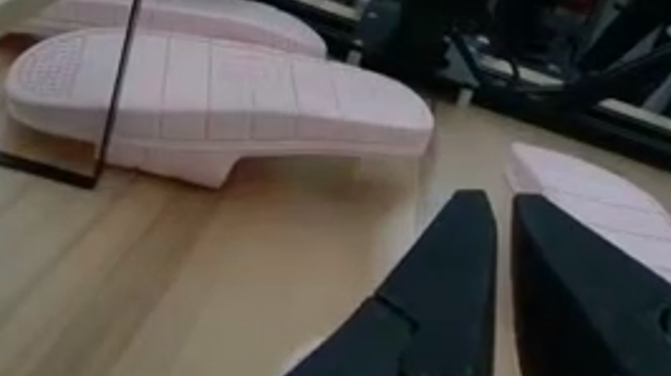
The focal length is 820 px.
nearer item, the spot at pixel [470, 31] vs the spot at pixel [334, 127] = The spot at pixel [334, 127].
the spot at pixel [21, 357] distance to camera = 33.8 cm.
real distance the spot at pixel [447, 23] to the spot at pixel [21, 357] = 50.6 cm.
the spot at pixel [334, 127]–the spot at pixel [470, 31] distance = 33.9 cm.
